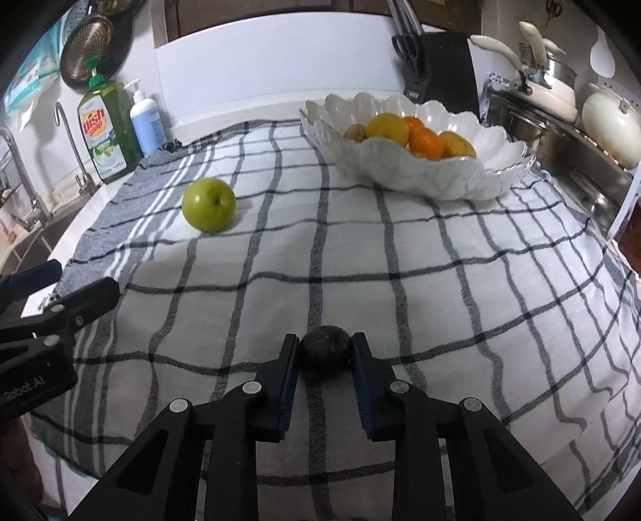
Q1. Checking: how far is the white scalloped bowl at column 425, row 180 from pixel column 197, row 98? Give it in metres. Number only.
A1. 0.494

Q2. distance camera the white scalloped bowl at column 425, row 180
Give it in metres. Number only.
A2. 0.179

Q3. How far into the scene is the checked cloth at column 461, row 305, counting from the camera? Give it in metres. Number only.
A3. 0.147

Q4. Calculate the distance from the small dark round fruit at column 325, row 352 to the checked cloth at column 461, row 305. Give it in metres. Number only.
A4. 0.100

